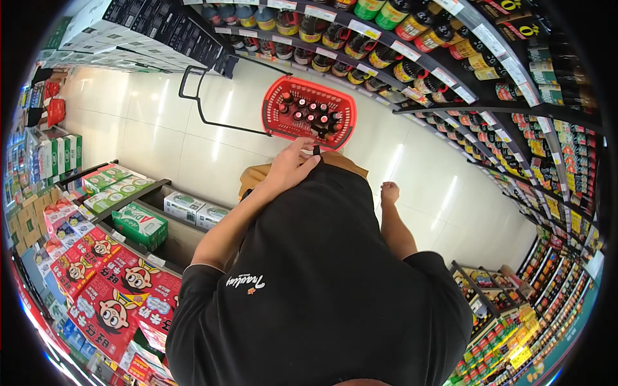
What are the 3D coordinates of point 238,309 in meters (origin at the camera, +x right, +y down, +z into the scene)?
(-0.078, 0.129, 0.188)

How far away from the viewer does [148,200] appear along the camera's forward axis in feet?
3.30

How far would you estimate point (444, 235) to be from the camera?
1512 millimetres

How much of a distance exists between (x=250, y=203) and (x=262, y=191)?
0.118ft

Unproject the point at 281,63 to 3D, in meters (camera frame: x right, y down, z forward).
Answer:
(-0.159, -0.782, 0.994)

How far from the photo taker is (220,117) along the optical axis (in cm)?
123.1

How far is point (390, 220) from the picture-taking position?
53.3 centimetres

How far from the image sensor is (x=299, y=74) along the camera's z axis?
3.595 ft

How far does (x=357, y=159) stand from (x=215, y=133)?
0.97m

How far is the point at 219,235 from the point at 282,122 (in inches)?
37.94

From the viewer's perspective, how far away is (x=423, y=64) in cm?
44.8

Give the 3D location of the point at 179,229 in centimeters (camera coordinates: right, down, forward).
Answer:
(-69.1, 18.5, 89.8)

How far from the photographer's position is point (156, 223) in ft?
2.69

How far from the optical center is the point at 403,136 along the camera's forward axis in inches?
51.16

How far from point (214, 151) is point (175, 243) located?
2.231ft

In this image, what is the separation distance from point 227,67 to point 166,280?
1182mm

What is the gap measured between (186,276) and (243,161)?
3.631ft

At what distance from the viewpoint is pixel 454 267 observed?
1527 mm
